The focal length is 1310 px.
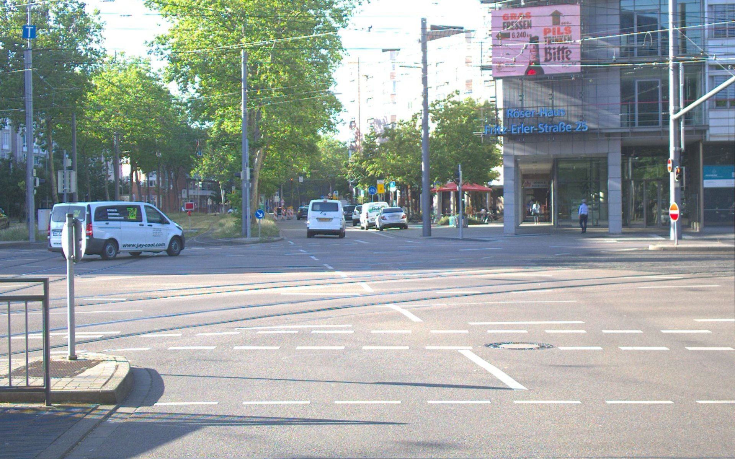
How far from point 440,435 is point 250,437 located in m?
1.28

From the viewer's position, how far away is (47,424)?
9249mm

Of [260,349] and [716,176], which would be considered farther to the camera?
[716,176]

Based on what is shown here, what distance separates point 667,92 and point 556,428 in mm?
55294

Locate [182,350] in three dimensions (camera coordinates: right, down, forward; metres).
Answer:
(-1.97, 1.35, 14.13)

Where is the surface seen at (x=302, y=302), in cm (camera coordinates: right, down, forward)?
(-104, 127, 2169)

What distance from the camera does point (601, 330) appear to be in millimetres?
16307

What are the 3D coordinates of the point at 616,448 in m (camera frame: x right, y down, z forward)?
(1.62, 1.43, 8.43)

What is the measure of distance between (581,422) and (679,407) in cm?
119

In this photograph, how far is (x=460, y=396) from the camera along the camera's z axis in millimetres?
10737

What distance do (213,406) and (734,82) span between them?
5371 cm

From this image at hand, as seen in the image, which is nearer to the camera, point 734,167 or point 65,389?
point 65,389

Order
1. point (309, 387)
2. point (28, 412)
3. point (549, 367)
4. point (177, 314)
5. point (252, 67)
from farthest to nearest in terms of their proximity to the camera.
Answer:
point (252, 67), point (177, 314), point (549, 367), point (309, 387), point (28, 412)

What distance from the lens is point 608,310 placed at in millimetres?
19016

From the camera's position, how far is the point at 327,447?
8.45 meters

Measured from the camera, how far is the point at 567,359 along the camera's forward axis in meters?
13.4

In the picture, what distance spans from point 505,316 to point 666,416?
844 cm

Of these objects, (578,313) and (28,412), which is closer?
(28,412)

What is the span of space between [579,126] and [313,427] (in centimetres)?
5418

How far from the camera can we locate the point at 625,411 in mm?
9911

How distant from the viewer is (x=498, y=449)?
328 inches

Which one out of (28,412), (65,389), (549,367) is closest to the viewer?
(28,412)

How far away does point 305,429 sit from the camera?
9.08 metres
